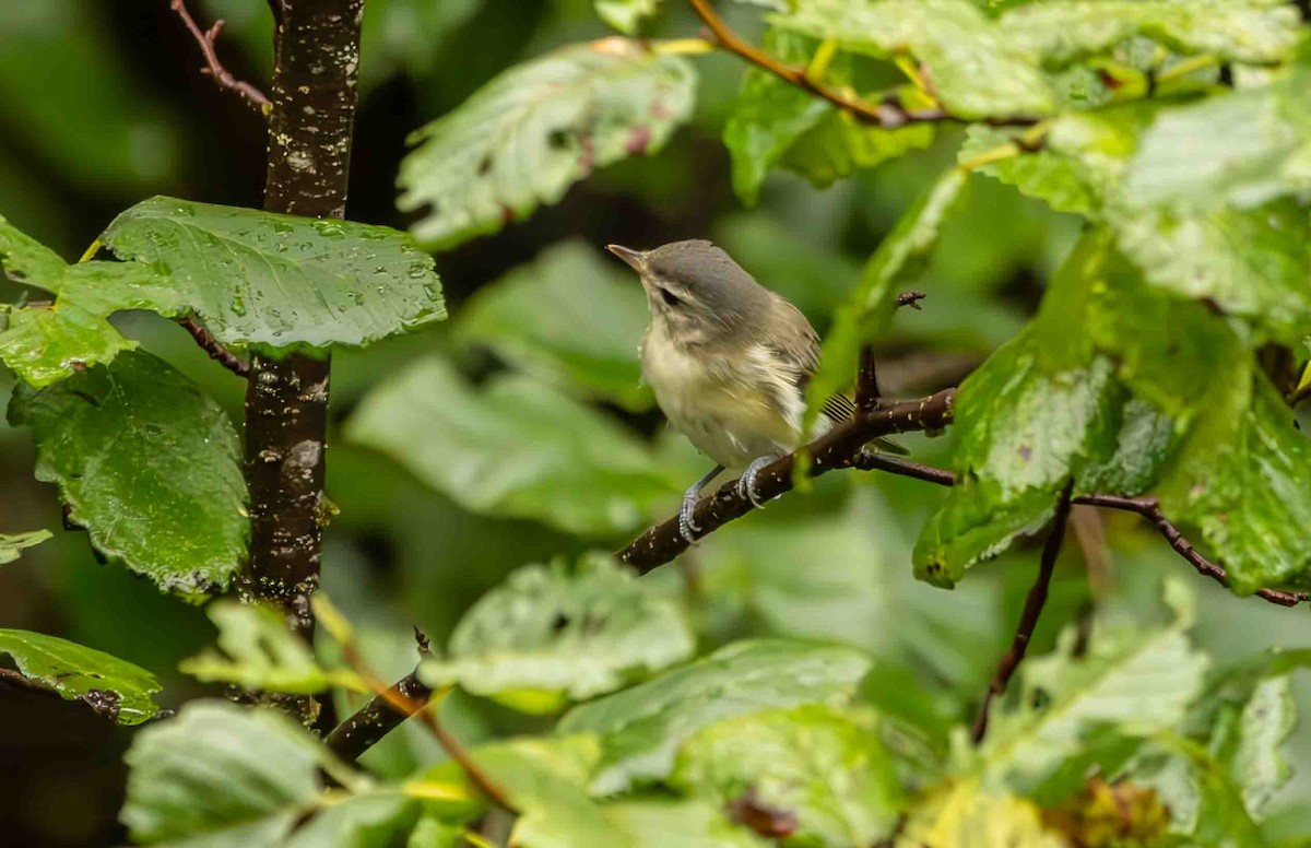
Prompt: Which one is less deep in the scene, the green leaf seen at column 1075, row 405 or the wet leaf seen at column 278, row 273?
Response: The green leaf is the nearer one.

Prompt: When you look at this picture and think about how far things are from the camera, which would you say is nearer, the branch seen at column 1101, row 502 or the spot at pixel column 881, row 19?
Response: The spot at pixel column 881, row 19 is closer to the camera.

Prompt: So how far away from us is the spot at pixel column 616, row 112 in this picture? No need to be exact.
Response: Estimated at 56 centimeters.

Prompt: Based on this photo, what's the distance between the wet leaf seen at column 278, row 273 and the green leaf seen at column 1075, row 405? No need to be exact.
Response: About 25 centimeters apart.

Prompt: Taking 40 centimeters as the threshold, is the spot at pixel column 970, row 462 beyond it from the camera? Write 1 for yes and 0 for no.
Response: 1

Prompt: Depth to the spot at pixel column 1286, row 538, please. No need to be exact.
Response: The depth is 60 centimeters.

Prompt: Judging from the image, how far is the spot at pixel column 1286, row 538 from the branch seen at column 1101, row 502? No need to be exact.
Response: About 11 centimeters apart.

